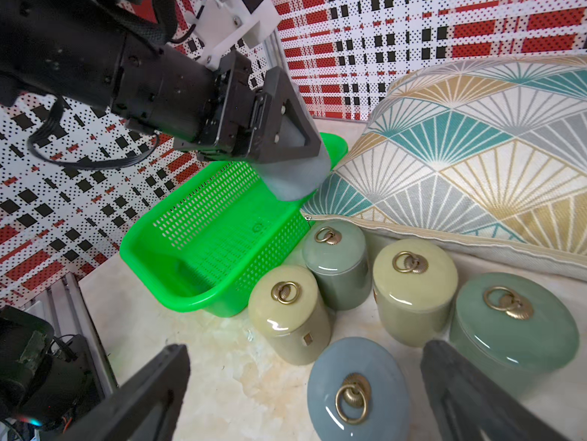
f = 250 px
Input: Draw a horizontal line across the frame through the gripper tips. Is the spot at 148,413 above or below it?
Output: below
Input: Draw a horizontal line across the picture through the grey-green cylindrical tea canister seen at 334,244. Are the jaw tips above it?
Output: no
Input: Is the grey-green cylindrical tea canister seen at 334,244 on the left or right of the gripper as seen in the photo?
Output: right
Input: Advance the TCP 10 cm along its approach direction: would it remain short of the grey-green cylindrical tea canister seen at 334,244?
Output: yes
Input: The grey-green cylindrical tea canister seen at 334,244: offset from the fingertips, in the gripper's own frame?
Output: 3.8 cm right, 7.3 cm down, 19.4 cm forward
